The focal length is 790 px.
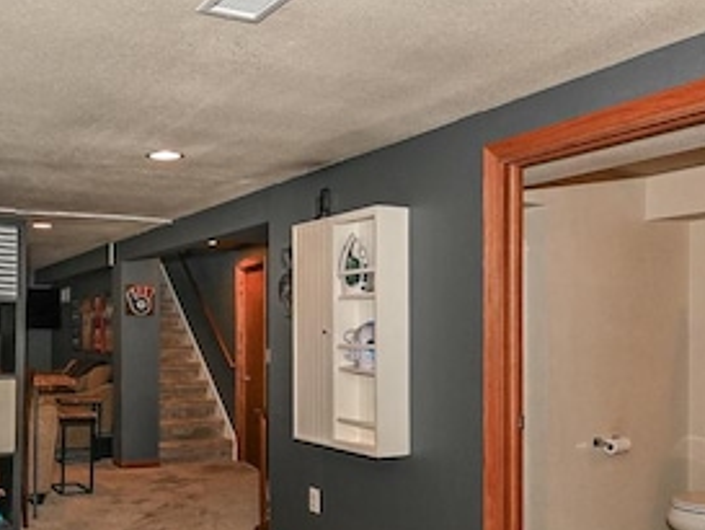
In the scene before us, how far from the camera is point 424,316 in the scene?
12.5ft

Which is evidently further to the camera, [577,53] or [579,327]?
[579,327]

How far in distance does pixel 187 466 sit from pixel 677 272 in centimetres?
461

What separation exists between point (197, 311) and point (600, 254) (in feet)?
16.7

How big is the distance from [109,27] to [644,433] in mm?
3988

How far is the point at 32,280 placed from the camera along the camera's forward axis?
10.7 meters

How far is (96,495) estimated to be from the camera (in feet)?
20.2

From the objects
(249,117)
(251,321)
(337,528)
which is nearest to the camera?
(249,117)

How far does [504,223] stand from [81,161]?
7.14ft

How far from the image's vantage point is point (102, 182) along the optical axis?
4.71 metres

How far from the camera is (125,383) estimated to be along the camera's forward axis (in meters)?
7.48

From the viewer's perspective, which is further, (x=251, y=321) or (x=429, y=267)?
(x=251, y=321)

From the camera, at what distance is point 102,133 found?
11.7 feet

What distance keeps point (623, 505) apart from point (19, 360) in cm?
352

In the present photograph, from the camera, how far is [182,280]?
29.6 ft

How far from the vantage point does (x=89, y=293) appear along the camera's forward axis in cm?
924

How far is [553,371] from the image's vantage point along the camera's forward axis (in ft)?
15.4

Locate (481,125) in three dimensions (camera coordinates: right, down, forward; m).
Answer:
(0.50, -0.56, 3.58)

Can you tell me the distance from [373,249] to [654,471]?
2.45 m

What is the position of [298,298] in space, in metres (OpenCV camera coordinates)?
(-0.30, 0.18, 4.28)

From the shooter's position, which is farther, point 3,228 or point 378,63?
point 3,228

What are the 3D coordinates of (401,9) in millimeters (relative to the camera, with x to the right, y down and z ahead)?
(113, -704, 2405)

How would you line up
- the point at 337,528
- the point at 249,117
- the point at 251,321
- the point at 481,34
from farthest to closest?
the point at 251,321 > the point at 337,528 > the point at 249,117 > the point at 481,34
